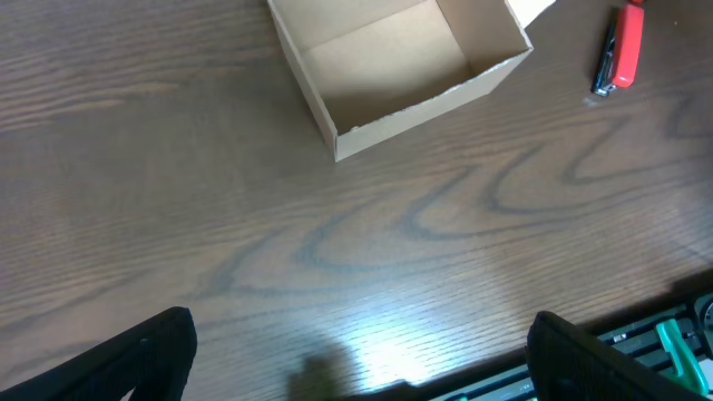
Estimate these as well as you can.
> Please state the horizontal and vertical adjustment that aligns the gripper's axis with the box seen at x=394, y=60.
Right by 0.040 meters and up by 0.035 meters.
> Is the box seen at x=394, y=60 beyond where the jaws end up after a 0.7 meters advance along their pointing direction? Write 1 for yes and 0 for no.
0
